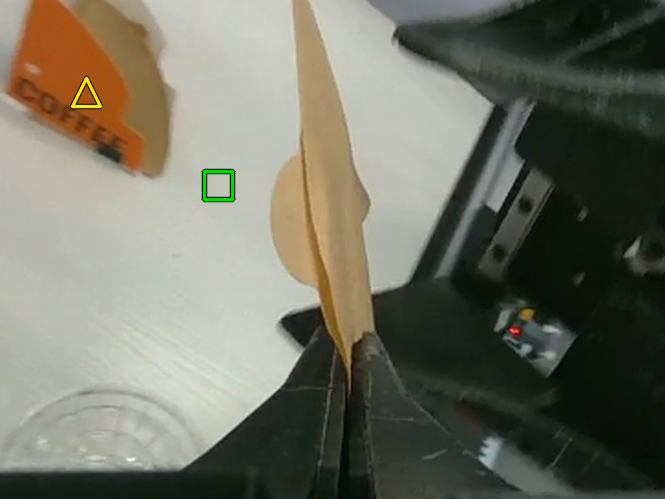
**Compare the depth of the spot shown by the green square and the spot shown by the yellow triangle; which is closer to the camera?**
The spot shown by the yellow triangle, it seems.

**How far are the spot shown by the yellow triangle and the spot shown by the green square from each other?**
Close to 0.147m.

